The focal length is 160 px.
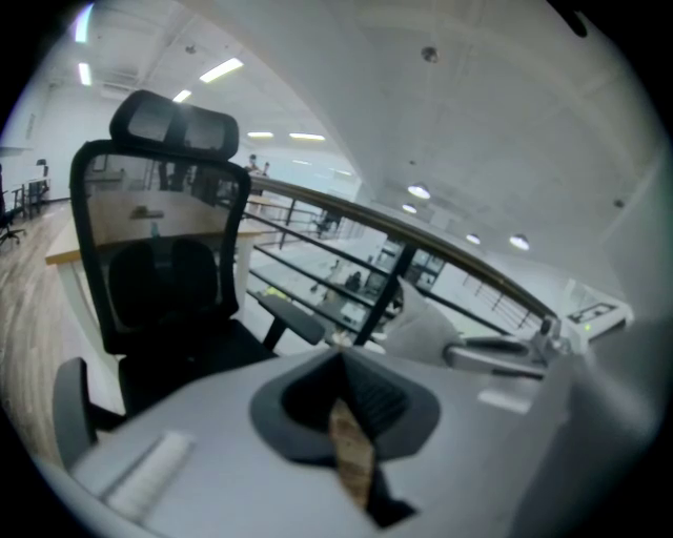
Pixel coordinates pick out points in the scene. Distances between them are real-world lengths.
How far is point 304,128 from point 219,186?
15.036 feet

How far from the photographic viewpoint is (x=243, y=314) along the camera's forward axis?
854 millimetres

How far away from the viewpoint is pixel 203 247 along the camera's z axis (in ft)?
1.25

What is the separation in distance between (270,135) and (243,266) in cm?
544.8

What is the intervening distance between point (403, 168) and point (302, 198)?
413.7cm

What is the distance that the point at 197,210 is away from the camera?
13.50 inches

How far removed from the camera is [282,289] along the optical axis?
0.91 m

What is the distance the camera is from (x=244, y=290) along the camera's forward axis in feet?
2.60

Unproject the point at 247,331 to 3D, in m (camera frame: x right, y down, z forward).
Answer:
(-0.337, 0.237, 0.528)

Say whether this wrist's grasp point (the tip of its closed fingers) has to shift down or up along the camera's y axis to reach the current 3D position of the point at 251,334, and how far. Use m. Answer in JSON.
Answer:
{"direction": "down", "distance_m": 0.192}

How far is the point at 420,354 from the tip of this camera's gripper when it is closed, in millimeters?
100

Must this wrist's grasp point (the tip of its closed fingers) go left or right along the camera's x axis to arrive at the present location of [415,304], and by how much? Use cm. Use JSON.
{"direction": "right", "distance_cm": 7.8}

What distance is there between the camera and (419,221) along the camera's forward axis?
4.96 metres

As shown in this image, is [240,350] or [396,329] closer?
[396,329]

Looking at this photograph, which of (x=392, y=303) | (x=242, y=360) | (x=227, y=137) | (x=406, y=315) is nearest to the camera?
(x=406, y=315)

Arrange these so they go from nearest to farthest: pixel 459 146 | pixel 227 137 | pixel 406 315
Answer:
pixel 406 315 < pixel 227 137 < pixel 459 146

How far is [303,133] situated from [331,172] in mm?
1413

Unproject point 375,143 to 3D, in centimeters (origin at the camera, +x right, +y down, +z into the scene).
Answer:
(80.3, -261.6, 273.6)

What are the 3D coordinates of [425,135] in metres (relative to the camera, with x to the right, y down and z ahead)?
(1.633, -2.492, 2.186)

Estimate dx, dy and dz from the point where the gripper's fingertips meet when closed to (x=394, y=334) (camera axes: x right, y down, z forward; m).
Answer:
(0.057, 0.021, 0.056)

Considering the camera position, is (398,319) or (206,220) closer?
(398,319)

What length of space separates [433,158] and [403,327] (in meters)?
4.09

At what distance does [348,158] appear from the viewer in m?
2.83

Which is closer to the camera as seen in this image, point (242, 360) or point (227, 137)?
point (227, 137)

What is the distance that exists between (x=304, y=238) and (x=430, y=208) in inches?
212.62

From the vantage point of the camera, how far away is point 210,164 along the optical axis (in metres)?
0.33

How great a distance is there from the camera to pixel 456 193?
3.51 metres
